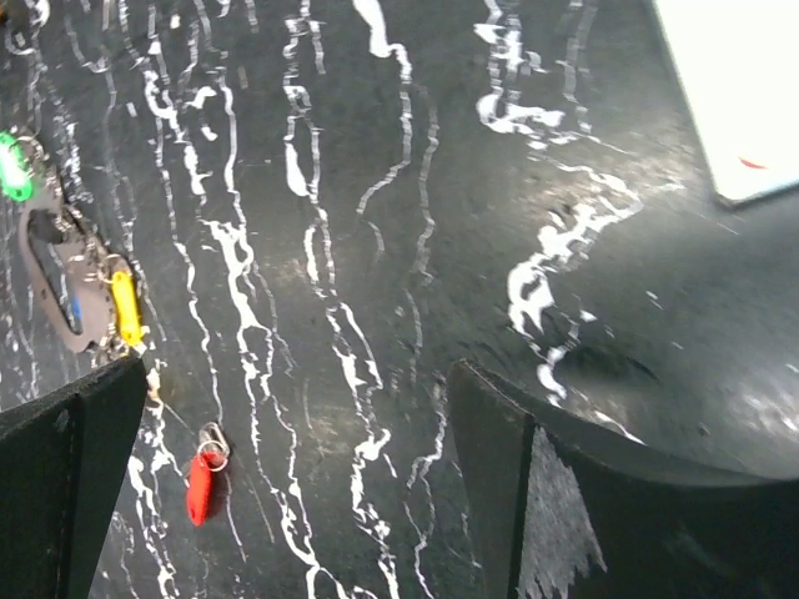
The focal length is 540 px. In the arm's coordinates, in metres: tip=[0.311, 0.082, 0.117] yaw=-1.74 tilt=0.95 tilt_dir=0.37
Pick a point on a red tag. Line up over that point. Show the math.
Red tag: pixel (197, 498)
Where the gripper would land: (441, 324)
Gap right in the image ≈ -0.151 m
Gap up in the image ≈ -0.116 m
Image right, in the arm's axes = (cos(yaw), sin(yaw)) = (cos(-1.74), sin(-1.74)) = (-0.168, -0.986)
Image up, in the arm's axes = (-sin(yaw), cos(yaw)) = (0.986, -0.168)
Move = gap right * image right + gap up * image up = -0.151 * (-0.168, -0.986) + (-0.116) * (0.986, -0.168) = (-0.089, 0.168) m
Target = tip + move = (0.311, 0.082) + (-0.089, 0.168) = (0.222, 0.250) m
Length of the move = sqrt((-0.089)^2 + 0.168^2) = 0.190 m
Lined up before the move (within 0.02 m)? 0.190 >= 0.02, so no
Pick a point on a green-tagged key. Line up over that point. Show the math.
Green-tagged key: pixel (14, 175)
Where the gripper would land: (441, 324)
Gap right in the image ≈ -0.319 m
Gap up in the image ≈ 0.087 m
Image right, in the arm's axes = (cos(yaw), sin(yaw)) = (cos(-1.74), sin(-1.74)) = (-0.168, -0.986)
Image up, in the arm's axes = (-sin(yaw), cos(yaw)) = (0.986, -0.168)
Move = gap right * image right + gap up * image up = -0.319 * (-0.168, -0.986) + 0.087 * (0.986, -0.168) = (0.139, 0.300) m
Target = tip + move = (0.311, 0.082) + (0.139, 0.300) = (0.450, 0.382) m
Length of the move = sqrt(0.139^2 + 0.300^2) = 0.331 m
Lined up before the move (within 0.02 m)? 0.331 >= 0.02, so no
